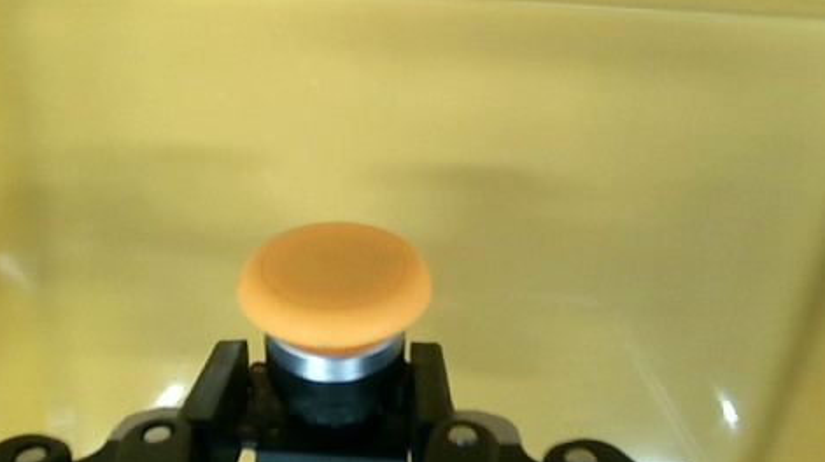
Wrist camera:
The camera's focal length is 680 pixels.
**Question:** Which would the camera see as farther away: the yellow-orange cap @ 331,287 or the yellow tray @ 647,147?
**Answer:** the yellow tray

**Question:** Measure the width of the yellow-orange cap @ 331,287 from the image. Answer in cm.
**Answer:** 4.0 centimeters

